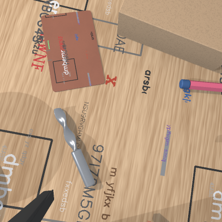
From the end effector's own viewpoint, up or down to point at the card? up
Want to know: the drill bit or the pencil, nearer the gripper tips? the drill bit
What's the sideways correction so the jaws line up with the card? left 68 mm
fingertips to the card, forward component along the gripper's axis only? roughly 104 mm
